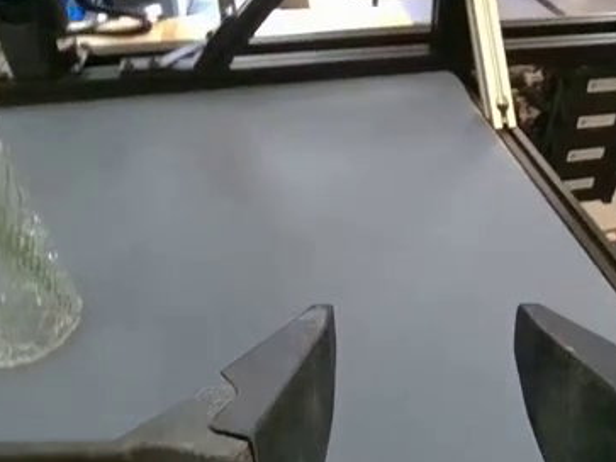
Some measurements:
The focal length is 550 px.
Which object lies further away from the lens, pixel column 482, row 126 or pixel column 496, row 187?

Pixel column 482, row 126 sits farther back.

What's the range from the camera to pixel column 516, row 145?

41.0 cm, roughly.

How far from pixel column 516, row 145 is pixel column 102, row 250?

That's roughly 30.0 cm.

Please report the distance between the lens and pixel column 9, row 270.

About 25.7 cm from the camera.

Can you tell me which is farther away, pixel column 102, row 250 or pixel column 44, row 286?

Probably pixel column 102, row 250.

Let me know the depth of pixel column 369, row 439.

That's 23.9 cm.

